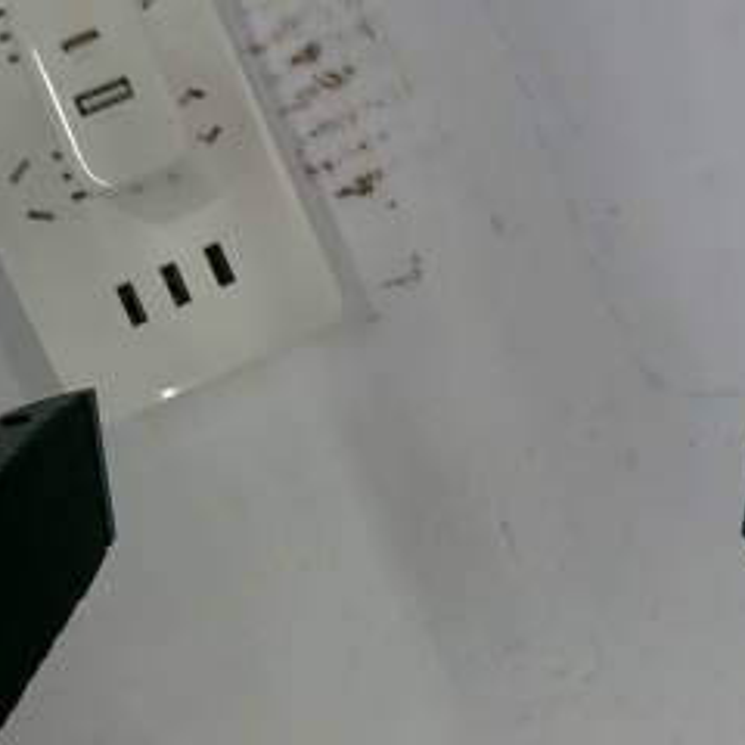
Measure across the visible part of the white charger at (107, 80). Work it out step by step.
Physical size ≈ 3.4 cm
Edge pixels: (43, 105), (156, 62)
Size in the image = √((156 − 43)² + (105 − 62)²) = 121 px
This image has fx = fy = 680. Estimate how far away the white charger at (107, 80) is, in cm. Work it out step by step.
Distance from the camera = focal length × physical size / size in the image = 680 × 3.4 / 121 = 19.1 cm
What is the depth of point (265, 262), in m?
0.194
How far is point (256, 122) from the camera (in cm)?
19.1
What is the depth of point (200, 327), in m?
0.195
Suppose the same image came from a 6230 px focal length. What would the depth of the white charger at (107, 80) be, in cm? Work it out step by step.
Distance from the camera = focal length × physical size / size in the image = 6230 × 3.4 / 121 = 175.1 cm
